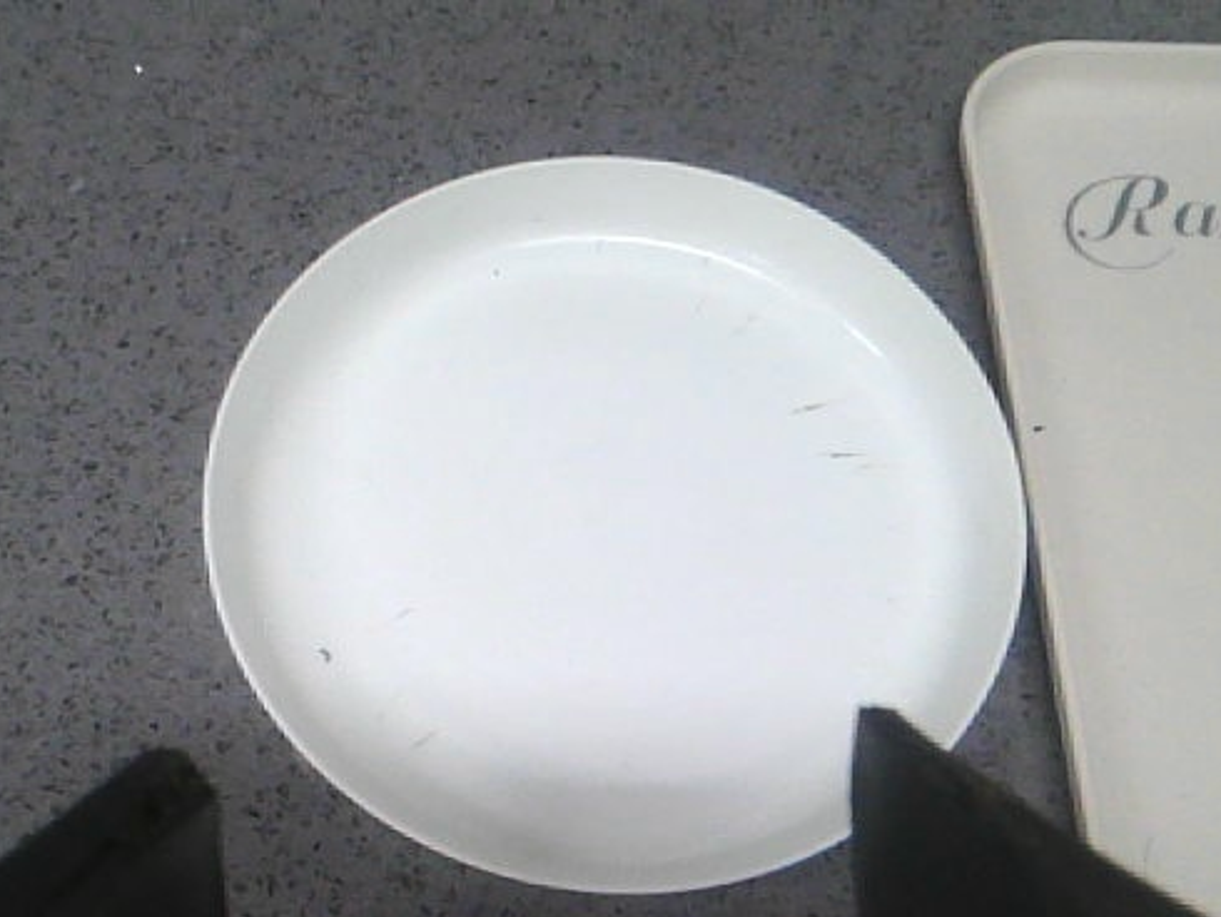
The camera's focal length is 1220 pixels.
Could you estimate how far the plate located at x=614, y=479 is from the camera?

30cm from the camera.

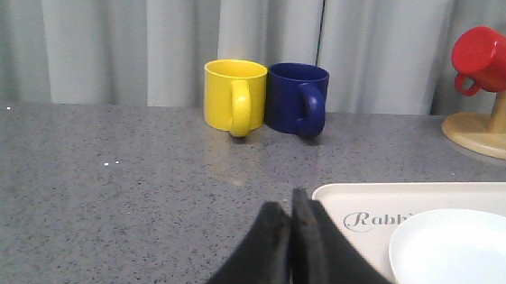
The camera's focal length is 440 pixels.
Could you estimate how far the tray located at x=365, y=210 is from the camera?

46cm from the camera.

